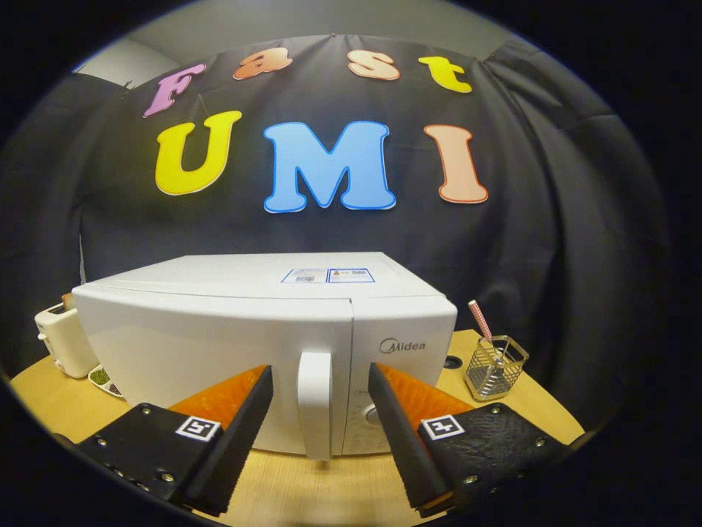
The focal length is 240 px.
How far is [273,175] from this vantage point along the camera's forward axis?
57.5 cm

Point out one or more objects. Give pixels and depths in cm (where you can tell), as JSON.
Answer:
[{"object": "table", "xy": [303, 490]}, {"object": "microwave", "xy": [259, 344], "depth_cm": 14.0}, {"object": "wire basket", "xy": [496, 366]}, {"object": "toaster", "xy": [62, 341]}]

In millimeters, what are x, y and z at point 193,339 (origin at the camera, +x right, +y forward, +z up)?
(-113, 137, -63)

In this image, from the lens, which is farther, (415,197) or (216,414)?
(415,197)

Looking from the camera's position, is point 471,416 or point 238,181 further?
point 238,181

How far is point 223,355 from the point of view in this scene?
0.14 meters

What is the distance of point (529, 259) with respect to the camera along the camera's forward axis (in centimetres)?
55.4

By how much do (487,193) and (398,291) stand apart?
1.975 ft

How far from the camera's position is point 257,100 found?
1.795 feet

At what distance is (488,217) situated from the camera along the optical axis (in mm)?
593

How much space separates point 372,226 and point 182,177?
23.45 inches

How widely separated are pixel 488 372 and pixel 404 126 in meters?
0.70

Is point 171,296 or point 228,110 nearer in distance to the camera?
point 171,296

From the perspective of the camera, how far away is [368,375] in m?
0.15

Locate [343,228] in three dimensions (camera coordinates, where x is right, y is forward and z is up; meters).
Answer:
(-0.018, 0.600, 0.103)

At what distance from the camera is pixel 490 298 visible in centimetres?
61.0

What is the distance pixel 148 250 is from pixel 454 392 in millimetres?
906

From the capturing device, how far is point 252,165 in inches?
22.36
